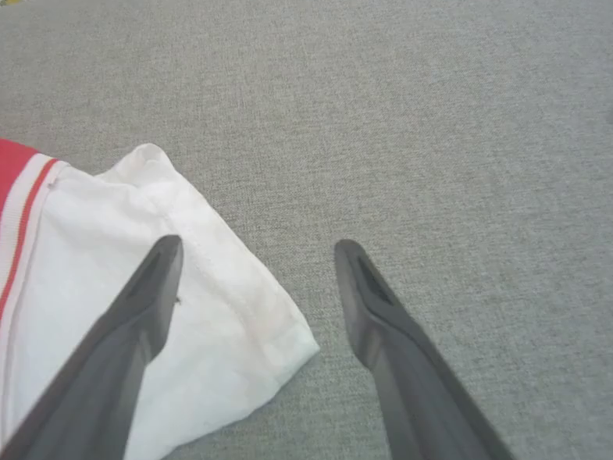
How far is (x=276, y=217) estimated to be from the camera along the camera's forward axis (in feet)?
0.540

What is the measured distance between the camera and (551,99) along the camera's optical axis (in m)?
0.212

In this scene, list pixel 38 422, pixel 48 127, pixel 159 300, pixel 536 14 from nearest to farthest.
pixel 38 422 → pixel 159 300 → pixel 48 127 → pixel 536 14

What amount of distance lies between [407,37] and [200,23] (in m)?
0.133

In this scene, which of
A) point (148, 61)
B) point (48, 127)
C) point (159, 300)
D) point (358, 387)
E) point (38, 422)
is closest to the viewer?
point (38, 422)

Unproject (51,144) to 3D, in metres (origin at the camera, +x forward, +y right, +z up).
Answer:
(0.184, -0.134, 0.046)

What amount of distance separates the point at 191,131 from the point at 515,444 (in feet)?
0.586

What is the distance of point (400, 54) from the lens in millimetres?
226

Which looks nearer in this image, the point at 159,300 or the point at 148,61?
the point at 159,300

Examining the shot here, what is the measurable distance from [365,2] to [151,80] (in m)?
0.150

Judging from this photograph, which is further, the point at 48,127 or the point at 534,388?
the point at 48,127

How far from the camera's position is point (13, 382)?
0.125 meters

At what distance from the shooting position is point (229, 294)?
143mm

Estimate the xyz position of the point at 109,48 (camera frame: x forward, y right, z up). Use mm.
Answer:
(232, -129, 120)

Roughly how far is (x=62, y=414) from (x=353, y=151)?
0.519ft

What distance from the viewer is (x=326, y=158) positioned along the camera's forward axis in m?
0.182

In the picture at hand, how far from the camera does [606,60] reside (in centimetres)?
23.6

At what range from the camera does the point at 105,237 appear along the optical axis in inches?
5.83

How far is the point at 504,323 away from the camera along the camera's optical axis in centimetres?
15.0

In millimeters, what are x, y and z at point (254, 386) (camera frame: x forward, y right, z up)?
(133, -18, -54)

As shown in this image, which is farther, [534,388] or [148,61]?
[148,61]

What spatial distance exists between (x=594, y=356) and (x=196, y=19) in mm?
273
